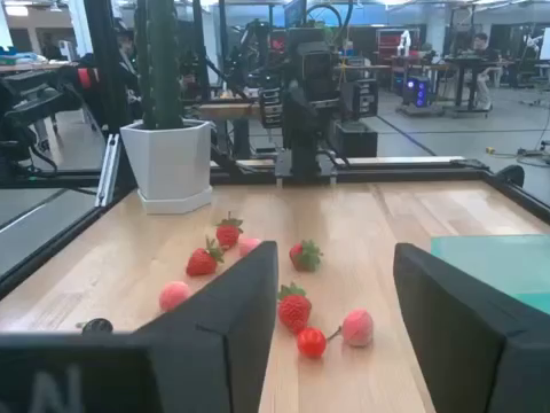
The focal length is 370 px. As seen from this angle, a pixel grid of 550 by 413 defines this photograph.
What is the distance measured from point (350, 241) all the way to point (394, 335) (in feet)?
0.638

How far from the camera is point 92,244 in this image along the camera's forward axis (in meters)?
0.554

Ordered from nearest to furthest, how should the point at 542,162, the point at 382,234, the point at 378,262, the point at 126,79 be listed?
1. the point at 378,262
2. the point at 382,234
3. the point at 126,79
4. the point at 542,162

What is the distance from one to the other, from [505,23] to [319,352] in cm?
550.7

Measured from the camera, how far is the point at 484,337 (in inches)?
2.38

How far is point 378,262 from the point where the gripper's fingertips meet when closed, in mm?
379

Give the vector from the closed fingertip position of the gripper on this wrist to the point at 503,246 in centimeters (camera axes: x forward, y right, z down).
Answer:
(26.7, 22.5, 2.4)

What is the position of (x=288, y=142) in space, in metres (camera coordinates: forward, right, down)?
(0.732, 0.028, -0.125)

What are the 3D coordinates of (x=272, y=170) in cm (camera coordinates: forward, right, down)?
(77.8, -0.4, -7.5)

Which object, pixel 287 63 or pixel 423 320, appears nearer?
pixel 423 320

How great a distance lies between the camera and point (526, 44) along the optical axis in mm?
4337

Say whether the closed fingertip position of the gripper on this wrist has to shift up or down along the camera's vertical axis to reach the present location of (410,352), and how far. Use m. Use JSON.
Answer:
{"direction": "down", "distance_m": 0.112}

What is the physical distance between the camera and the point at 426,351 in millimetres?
82

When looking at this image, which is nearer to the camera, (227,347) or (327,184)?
(227,347)

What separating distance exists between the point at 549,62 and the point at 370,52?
82.44 inches

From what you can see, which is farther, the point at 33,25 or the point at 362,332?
the point at 33,25

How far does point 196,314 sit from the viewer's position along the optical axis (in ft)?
0.218

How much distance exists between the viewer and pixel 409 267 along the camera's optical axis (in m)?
0.091

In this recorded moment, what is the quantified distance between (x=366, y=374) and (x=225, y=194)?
1.591 feet

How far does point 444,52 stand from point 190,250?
5153 millimetres

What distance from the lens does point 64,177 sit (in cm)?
81.2

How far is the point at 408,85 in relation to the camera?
15.742ft

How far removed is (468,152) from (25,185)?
3.581 m

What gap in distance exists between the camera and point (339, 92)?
57.0 cm

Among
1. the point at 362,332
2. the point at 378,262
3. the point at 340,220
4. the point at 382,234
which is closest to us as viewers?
the point at 362,332

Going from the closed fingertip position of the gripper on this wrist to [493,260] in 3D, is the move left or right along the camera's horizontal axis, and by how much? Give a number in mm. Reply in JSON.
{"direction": "right", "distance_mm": 215}

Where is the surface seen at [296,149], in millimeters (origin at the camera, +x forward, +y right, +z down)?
(736, 44, -112)
